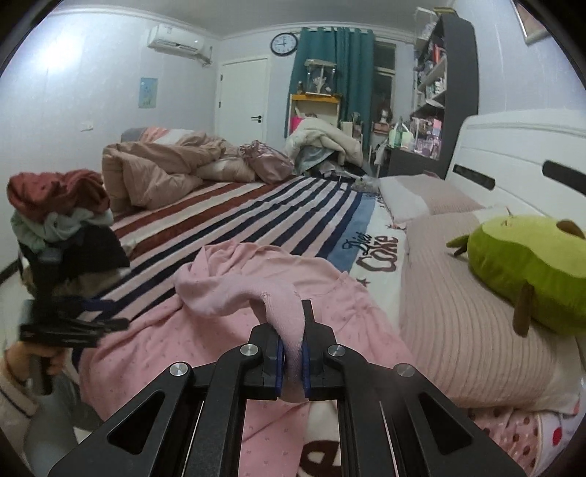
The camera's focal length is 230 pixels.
### How far would I have to move to get from the surface at 415,88 to the surface at 279,71 in a straight line?
[a] 114.3 cm [b] 190.6 cm
b

### How far would I have to move to get from the surface at 122,382 to the surface at 115,258 in a straight line?
[a] 44.9 cm [b] 29.6 cm
b

### How far would I have to move to get from the surface at 363,302 to the surface at 215,327 in a straight line?
[a] 15.9 cm [b] 25.7 cm
b

### Please compare the surface at 298,97 and the surface at 115,258 and say which is nearer to the camera.
[a] the surface at 115,258 [b] the surface at 298,97
a

### For this image, determine the depth of the surface at 122,382.
[a] 3.7 cm [b] 11.7 cm [c] 20.6 cm [d] 6.6 cm
c

### How far off is the surface at 363,302 from whoever took this picture?
[a] 131.5 cm [b] 243.6 cm [c] 38.3 cm [d] 71.0 cm
c

### The surface at 415,88 closer than the surface at 279,71?
[a] Yes [b] No
a

### Camera-to-surface at 215,327 range?
[a] 32.5 cm [b] 23.1 cm [c] 16.4 cm [d] 11.6 cm
a

